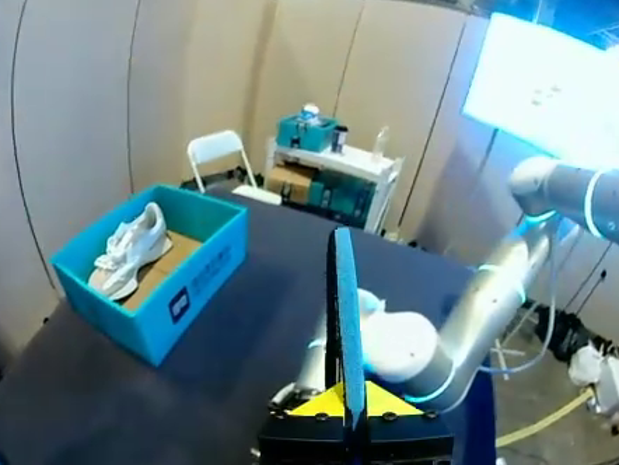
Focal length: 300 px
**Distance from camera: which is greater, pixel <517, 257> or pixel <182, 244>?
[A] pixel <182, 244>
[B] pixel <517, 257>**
[A] pixel <182, 244>

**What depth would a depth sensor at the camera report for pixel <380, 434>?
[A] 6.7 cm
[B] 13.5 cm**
[A] 6.7 cm

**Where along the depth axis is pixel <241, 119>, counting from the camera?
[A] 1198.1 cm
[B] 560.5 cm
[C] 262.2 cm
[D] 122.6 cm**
[C] 262.2 cm

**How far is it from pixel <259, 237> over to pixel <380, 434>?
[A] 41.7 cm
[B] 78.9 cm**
[B] 78.9 cm

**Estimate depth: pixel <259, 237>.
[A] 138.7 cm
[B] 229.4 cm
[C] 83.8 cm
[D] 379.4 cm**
[C] 83.8 cm

